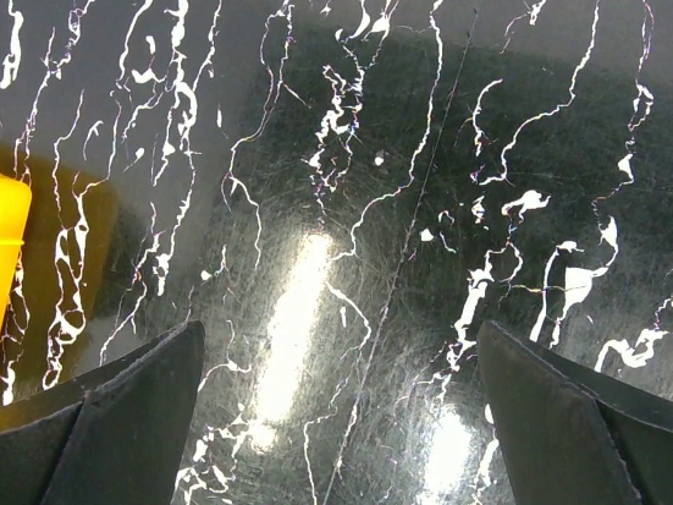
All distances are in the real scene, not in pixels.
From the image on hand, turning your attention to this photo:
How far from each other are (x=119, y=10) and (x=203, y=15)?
0.203 ft

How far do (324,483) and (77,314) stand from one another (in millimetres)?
198

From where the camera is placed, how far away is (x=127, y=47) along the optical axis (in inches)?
12.25

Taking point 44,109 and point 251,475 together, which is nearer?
point 251,475

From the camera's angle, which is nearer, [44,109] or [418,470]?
[418,470]

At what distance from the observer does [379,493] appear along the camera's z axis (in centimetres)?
26.6

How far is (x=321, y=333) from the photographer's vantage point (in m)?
0.275

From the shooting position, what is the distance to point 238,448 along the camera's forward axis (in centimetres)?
29.1

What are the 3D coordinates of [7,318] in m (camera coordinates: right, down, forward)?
(-0.234, 0.047, 0.340)

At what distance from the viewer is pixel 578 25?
23.8cm

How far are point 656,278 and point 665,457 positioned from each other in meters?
0.201

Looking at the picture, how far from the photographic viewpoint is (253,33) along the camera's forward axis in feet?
0.940

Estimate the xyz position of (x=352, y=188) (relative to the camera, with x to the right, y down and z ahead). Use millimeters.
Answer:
(9, -35, 270)

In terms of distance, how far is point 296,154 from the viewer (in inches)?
11.00

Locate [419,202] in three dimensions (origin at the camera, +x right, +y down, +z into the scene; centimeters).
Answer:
(4.5, -2.7, 26.0)

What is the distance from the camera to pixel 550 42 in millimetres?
242

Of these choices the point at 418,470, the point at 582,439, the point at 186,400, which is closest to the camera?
the point at 582,439

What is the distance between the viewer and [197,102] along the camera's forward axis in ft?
0.975

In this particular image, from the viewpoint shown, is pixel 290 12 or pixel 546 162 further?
pixel 290 12

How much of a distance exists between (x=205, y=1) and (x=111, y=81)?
80 millimetres

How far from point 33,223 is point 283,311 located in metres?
0.194

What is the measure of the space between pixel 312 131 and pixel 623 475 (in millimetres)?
237

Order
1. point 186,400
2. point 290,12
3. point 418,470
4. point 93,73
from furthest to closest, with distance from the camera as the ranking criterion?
point 93,73
point 290,12
point 418,470
point 186,400
